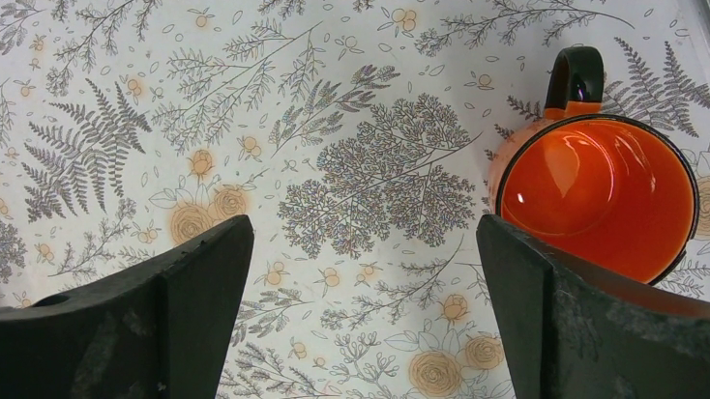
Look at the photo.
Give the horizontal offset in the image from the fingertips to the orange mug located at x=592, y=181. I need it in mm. 144 millimeters to the right.
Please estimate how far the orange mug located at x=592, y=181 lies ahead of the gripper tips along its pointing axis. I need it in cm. 8.3 centimeters.
